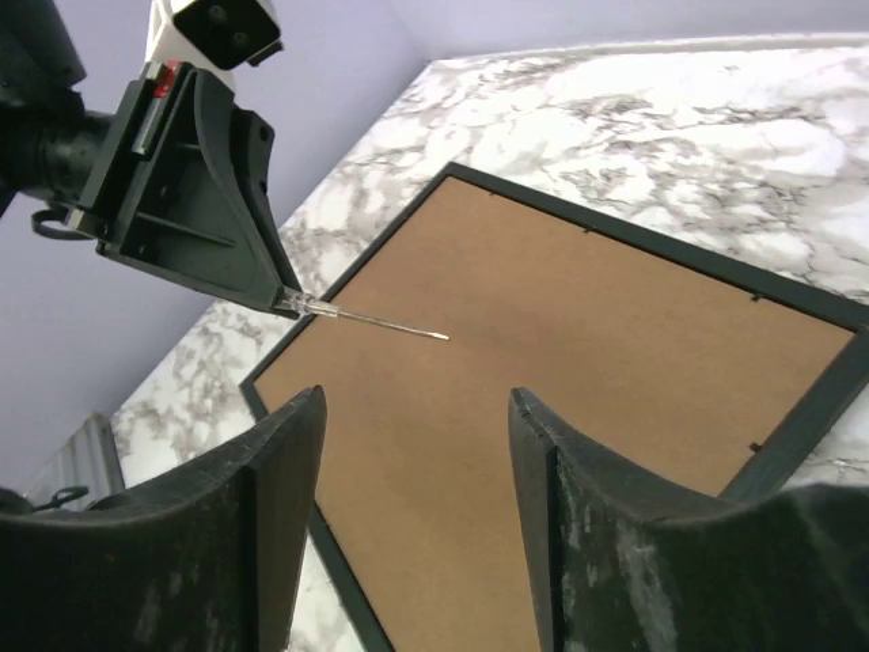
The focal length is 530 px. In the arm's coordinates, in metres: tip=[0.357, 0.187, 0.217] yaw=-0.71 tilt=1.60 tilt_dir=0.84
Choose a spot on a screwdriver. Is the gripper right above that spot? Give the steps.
Screwdriver: pixel (300, 302)
Going straight down, the gripper lands at: (621, 580)
Offset right in the image ~ -0.070 m
Offset up in the image ~ 0.083 m
Image right, in the arm's axes = (cos(yaw), sin(yaw)) = (cos(-0.71), sin(-0.71)) = (0.758, -0.652)
Image up, in the arm's axes = (-sin(yaw), cos(yaw)) = (0.652, 0.758)
Move = offset right * image right + offset up * image up = -0.070 * (0.758, -0.652) + 0.083 * (0.652, 0.758) = (0.001, 0.109) m
Goal = tip + move = (0.357, 0.187) + (0.001, 0.109) = (0.358, 0.296) m
Distance to move = sqrt(0.001**2 + 0.109**2) = 0.109 m
Lined up (within 0.02 m)? 0.109 >= 0.02, so no
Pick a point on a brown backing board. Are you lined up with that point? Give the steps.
Brown backing board: pixel (676, 370)
Going straight down, the gripper lands at: (621, 580)
Offset right in the image ~ 0.060 m
Offset up in the image ~ 0.110 m
Image right, in the arm's axes = (cos(yaw), sin(yaw)) = (cos(-0.71), sin(-0.71)) = (0.758, -0.652)
Image up, in the arm's axes = (-sin(yaw), cos(yaw)) = (0.652, 0.758)
Move = offset right * image right + offset up * image up = 0.060 * (0.758, -0.652) + 0.110 * (0.652, 0.758) = (0.117, 0.044) m
Goal = tip + move = (0.357, 0.187) + (0.117, 0.044) = (0.474, 0.231) m
Distance to move = sqrt(0.117**2 + 0.044**2) = 0.125 m
Lined up (within 0.02 m)? 0.125 >= 0.02, so no
